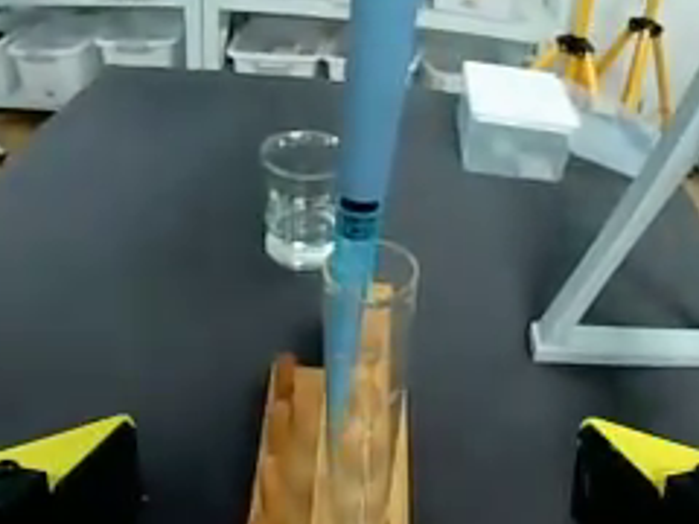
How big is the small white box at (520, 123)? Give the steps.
Real span ≈ 11.3 cm
Opposite edges: (457, 115), (576, 131)
Span in pixels = sqrt((576 - 457)^2 + (131 - 115)^2) = 120 px
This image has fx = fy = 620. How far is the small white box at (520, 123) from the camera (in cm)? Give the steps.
Distance = focal length * real span / span in pixels = 620 * 11.3 / 120 = 58.4 cm
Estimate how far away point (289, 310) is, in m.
0.409
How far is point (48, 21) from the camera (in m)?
2.117
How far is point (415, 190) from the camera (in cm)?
54.6
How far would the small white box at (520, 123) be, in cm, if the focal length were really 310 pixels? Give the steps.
Distance = focal length * real span / span in pixels = 310 * 11.3 / 120 = 29.2 cm
